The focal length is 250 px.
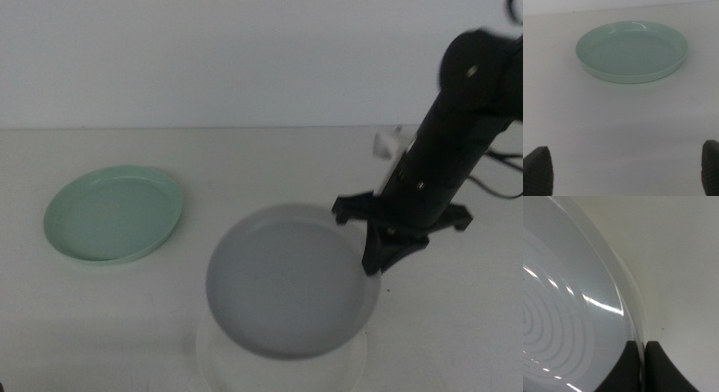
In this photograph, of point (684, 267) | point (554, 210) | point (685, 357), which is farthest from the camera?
point (685, 357)

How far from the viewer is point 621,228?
183 millimetres

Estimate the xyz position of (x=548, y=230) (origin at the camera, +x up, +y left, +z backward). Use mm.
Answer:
(40, 45, -156)

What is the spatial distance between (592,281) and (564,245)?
29mm

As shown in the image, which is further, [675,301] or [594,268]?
[675,301]

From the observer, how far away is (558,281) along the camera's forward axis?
0.164 metres

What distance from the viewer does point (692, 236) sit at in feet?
0.552

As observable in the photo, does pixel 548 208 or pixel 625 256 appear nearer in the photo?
pixel 548 208

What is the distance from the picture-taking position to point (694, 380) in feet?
0.665

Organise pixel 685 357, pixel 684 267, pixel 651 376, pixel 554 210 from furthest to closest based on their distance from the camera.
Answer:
1. pixel 685 357
2. pixel 684 267
3. pixel 554 210
4. pixel 651 376

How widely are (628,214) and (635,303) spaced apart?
2.70 inches

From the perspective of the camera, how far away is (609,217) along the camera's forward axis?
184 millimetres

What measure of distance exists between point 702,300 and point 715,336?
3.1 centimetres

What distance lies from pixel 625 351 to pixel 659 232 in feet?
0.335

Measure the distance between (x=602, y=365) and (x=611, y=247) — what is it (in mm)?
88

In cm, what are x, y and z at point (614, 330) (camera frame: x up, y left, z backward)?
(-2.5, 0.4, -16.6)

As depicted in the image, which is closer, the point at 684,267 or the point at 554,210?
the point at 554,210

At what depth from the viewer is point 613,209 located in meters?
0.181

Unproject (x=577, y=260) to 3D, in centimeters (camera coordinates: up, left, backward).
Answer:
(2.1, 2.8, -15.8)

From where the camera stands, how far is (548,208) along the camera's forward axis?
0.154m

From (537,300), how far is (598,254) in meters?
0.058

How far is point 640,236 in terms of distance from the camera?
0.180 metres

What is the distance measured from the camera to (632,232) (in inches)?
7.12
